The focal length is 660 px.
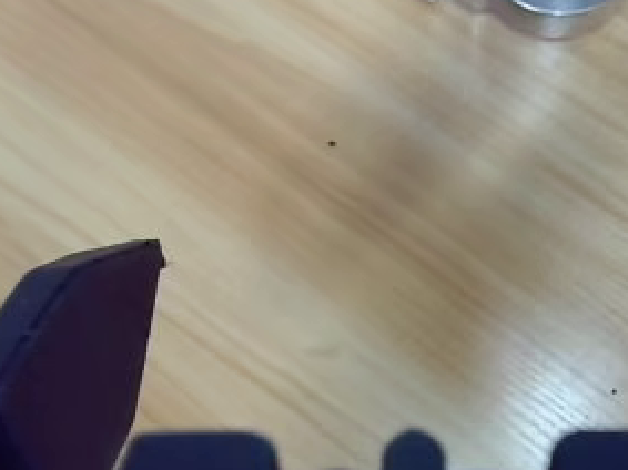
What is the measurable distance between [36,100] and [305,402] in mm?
186

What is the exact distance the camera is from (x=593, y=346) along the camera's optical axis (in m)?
0.261

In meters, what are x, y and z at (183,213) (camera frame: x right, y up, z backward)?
(-0.058, 0.009, -0.309)

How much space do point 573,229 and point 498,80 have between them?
7.1 centimetres

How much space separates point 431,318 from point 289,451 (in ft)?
0.282

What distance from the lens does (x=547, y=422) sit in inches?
10.36

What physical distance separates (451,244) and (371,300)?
0.139 feet

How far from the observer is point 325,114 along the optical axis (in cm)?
29.6

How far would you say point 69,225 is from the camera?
0.321 m

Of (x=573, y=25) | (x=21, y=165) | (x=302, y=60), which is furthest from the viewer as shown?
(x=21, y=165)

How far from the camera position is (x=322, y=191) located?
29.4cm

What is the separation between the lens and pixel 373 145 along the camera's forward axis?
290 millimetres

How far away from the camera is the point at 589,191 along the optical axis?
26.6 centimetres

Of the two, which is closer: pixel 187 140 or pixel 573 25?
pixel 573 25

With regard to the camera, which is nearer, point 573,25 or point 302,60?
point 573,25

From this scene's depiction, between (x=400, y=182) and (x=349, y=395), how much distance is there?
9.5 cm

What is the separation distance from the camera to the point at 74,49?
32.7cm

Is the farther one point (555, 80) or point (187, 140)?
point (187, 140)

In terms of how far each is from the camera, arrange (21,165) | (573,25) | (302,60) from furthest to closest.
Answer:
(21,165) → (302,60) → (573,25)

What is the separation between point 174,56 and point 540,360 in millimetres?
211

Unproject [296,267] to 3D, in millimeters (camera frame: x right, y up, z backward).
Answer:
(-8, -14, -294)

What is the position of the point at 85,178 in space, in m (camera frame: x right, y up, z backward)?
(-0.103, 0.025, -0.321)

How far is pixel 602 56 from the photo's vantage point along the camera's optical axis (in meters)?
0.269
